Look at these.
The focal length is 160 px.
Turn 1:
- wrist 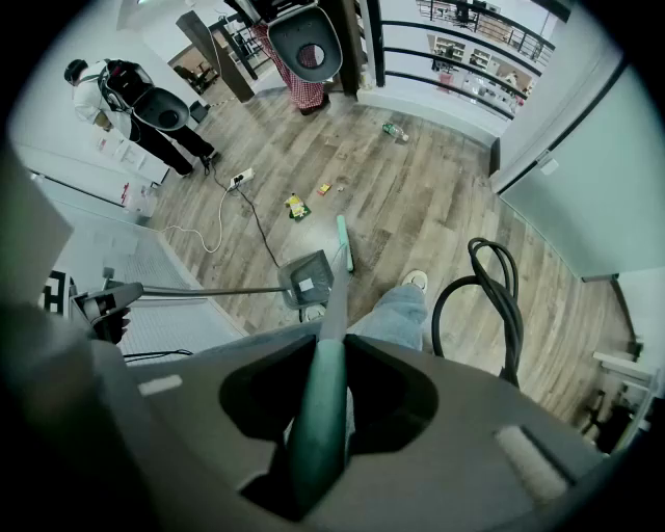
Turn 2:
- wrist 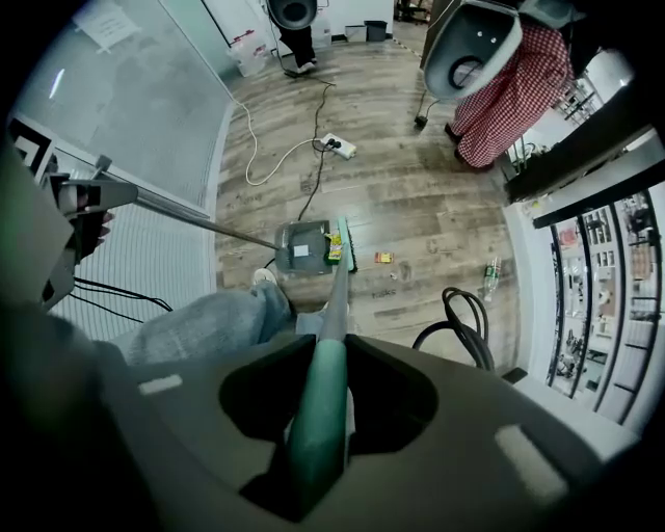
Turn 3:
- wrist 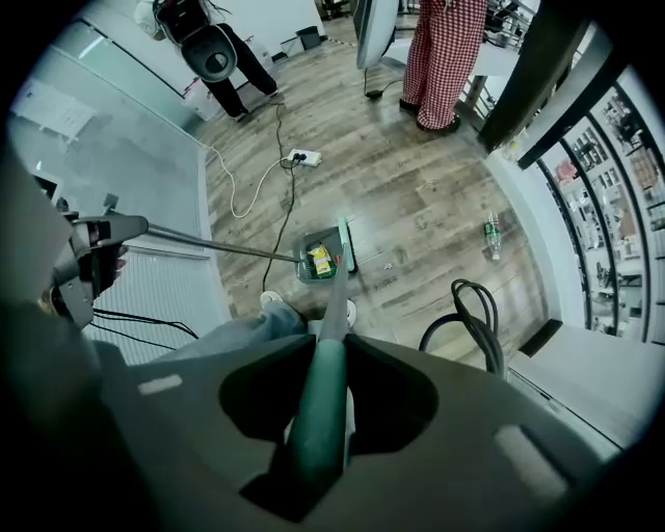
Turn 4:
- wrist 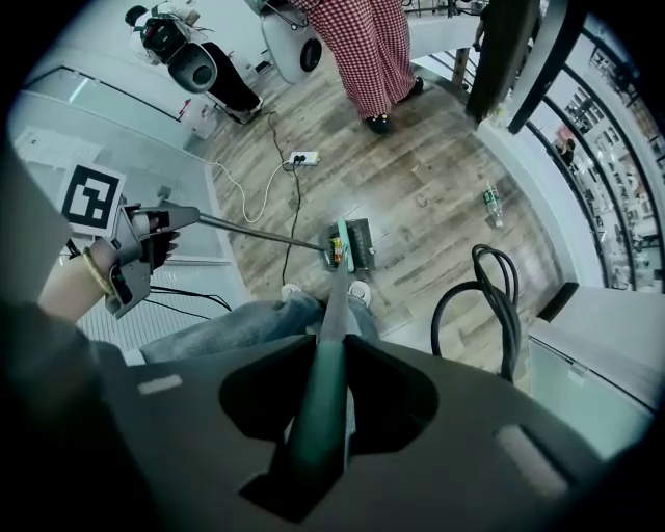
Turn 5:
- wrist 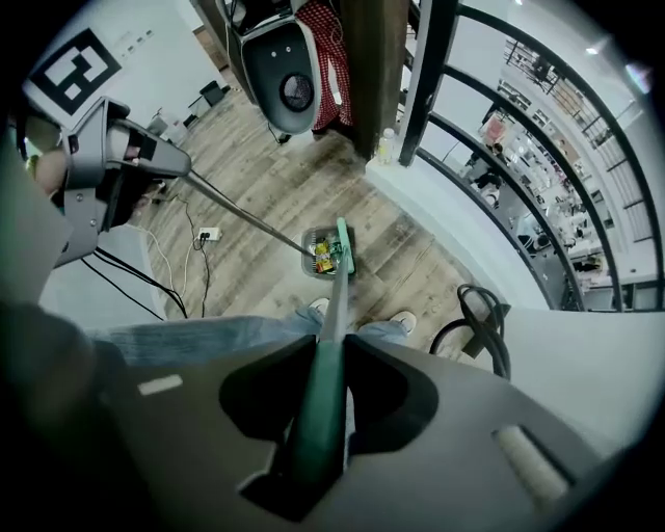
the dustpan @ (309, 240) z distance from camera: 767 millimeters
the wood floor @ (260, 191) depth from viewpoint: 868 millimeters
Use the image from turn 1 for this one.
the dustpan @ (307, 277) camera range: 748 millimeters
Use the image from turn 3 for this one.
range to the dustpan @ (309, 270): 728 millimeters
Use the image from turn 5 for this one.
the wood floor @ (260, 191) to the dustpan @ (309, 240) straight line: 471 millimeters
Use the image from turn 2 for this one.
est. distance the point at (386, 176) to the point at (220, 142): 1261 millimeters
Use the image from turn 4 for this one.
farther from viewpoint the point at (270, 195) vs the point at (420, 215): the point at (270, 195)
